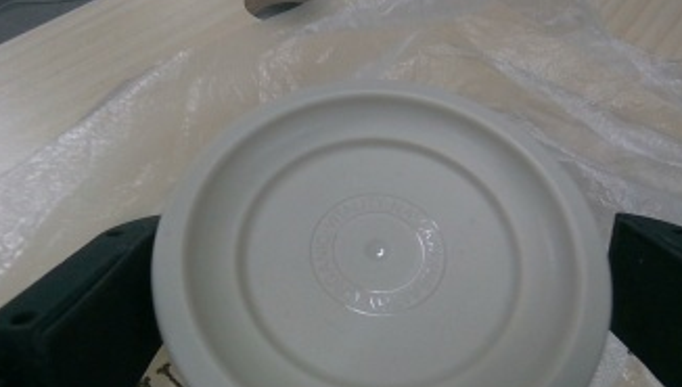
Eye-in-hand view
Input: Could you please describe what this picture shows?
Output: A round, pale grey-white plastic object resembling a lid or shallow dish sits between two dark gripper fingers, above a light wooden surface partly covered with clear plastic sheeting.
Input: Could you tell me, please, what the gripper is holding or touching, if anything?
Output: A round, off-white plastic lid or dish
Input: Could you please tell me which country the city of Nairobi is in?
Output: Kenya
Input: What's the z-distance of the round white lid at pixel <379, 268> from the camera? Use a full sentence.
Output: The round white lid at pixel <379, 268> has a depth from the camera of 8.3 cm.
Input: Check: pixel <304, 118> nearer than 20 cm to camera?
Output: yes
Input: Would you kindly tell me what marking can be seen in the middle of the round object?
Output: It has a ring of raised lettering between two thin circles, around a small central bump.
